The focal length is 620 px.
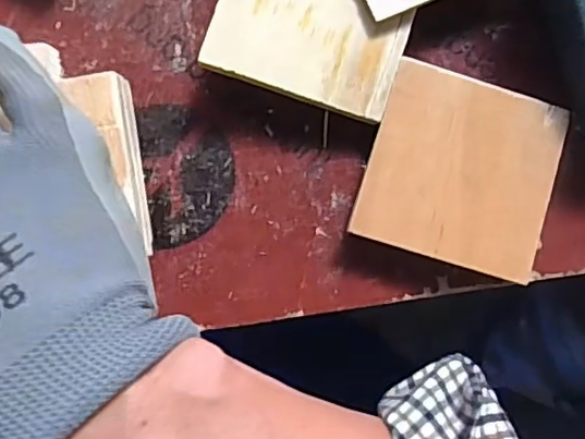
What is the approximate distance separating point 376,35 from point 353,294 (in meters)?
0.128

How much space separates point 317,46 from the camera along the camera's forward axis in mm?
293

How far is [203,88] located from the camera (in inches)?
12.54

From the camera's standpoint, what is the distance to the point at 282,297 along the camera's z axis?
31.3 centimetres

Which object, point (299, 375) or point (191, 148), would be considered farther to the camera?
point (299, 375)

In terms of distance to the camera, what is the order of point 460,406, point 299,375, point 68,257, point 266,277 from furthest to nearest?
point 299,375
point 266,277
point 460,406
point 68,257

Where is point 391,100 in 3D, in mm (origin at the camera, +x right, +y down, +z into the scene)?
(49, -59, 295)

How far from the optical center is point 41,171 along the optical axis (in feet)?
0.752

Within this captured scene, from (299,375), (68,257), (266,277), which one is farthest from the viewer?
(299,375)

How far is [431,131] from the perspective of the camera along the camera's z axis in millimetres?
293

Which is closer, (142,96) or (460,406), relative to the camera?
(460,406)

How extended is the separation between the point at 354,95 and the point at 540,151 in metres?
0.097

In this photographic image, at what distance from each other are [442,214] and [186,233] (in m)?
0.124

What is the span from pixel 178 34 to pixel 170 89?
2.9 cm

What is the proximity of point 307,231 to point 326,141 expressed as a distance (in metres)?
0.046

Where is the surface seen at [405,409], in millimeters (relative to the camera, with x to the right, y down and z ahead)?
(47, 74, 253)

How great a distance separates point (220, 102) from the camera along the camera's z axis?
12.51 inches

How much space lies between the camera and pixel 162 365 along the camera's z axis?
228mm

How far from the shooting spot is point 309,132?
0.315 m

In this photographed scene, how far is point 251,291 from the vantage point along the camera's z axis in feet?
1.029

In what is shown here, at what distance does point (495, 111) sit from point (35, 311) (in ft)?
0.685

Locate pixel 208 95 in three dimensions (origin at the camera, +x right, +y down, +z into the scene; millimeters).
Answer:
(-40, -64, 318)
